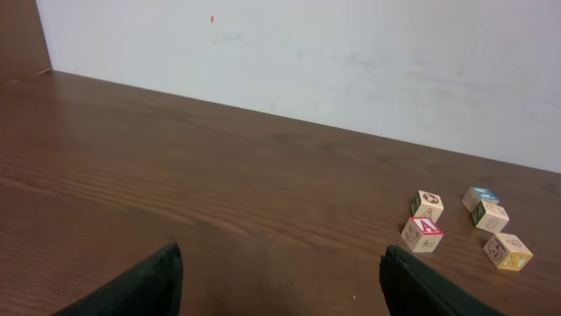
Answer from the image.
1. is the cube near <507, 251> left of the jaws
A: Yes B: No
B
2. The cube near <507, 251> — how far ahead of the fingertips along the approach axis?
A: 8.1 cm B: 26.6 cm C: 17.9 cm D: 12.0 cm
C
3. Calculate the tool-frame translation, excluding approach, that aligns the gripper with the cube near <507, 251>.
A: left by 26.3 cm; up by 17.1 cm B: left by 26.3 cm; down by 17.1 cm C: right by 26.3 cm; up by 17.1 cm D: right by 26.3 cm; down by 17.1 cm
D
